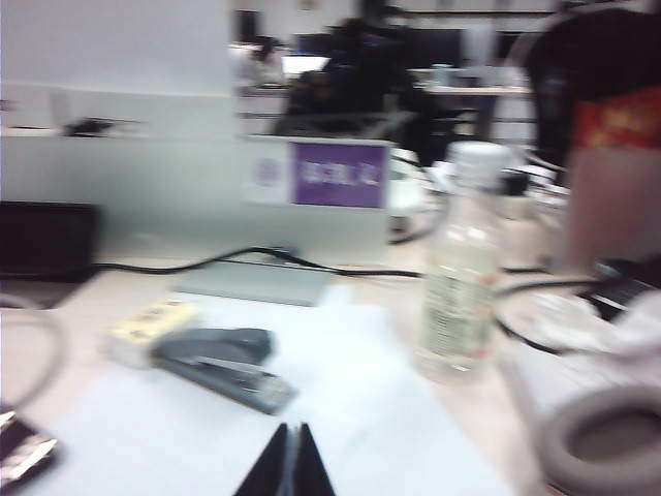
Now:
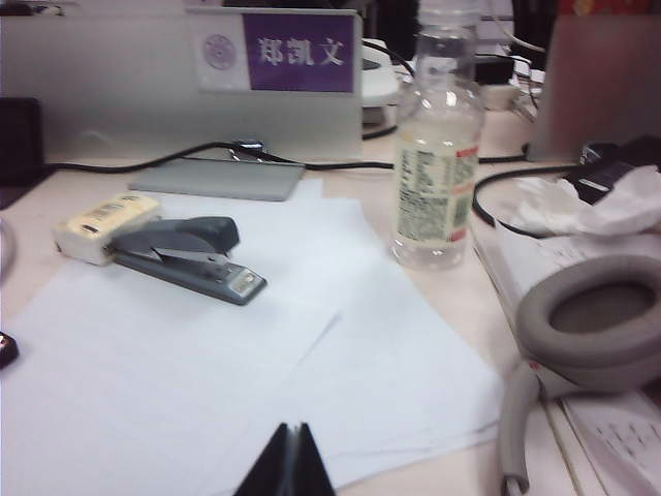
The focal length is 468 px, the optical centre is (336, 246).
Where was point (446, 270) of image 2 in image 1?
[470, 384]
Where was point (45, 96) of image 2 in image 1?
[105, 204]
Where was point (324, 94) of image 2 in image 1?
[354, 208]
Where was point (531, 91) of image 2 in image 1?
[547, 201]
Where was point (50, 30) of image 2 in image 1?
[116, 149]
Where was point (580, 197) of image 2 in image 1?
[597, 314]
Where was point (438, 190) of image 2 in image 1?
[462, 311]
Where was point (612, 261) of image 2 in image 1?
[628, 391]
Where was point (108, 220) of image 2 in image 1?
[155, 326]
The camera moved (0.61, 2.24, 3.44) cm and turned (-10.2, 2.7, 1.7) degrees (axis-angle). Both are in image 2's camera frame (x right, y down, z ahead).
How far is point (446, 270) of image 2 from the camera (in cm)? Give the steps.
Match in image 1: (470, 384)
Lens distortion: small
With the camera's turn undone = (470, 384) rotated by (10.2, -2.7, -1.7) degrees = (445, 293)
Shift in y = 293 - 270 = 23 px
Pixels from centre = 293 - 246 = 47 px
Depth = (focal length * move down - pixels from centre * move ahead) / shift = (468 * 2.24 - 47 * 3.44) / 23 = (1048.32 - 161.68) / 23 = 886.64 / 23 = 38.5 cm
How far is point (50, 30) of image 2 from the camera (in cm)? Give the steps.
Match in image 1: (116, 149)
Lens distortion: small
With the camera's turn undone = (116, 149) rotated by (10.2, -2.7, -1.7) degrees = (71, 62)
Shift in y = 62 - 30 = 32 px
Pixels from centre = 62 - 246 = -184 px
Depth = (focal length * move down - pixels from centre * move ahead) / shift = (468 * 2.24 - (-184) * 3.44) / 32 = (1048.32 - (-632.96)) / 32 = 1681.28 / 32 = 52.5 cm
